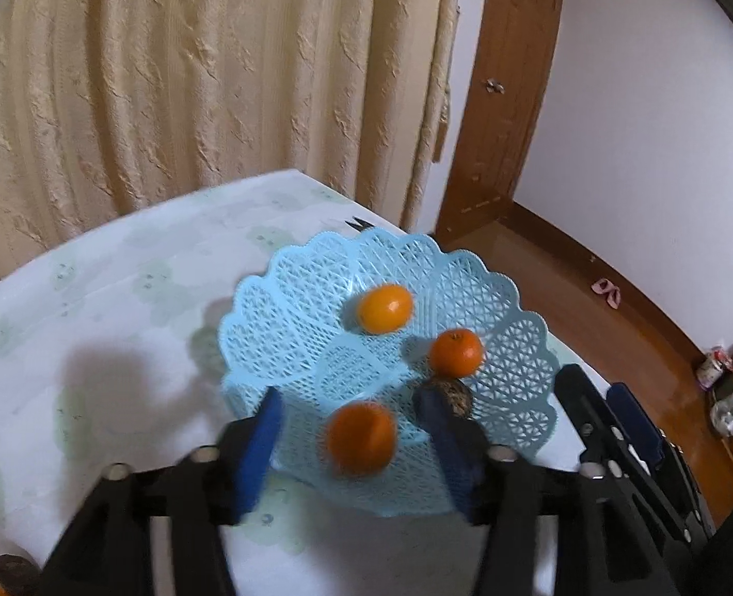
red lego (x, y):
red lego not visible
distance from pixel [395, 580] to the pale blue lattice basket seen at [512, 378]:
0.15 meters
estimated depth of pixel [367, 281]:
0.27 meters
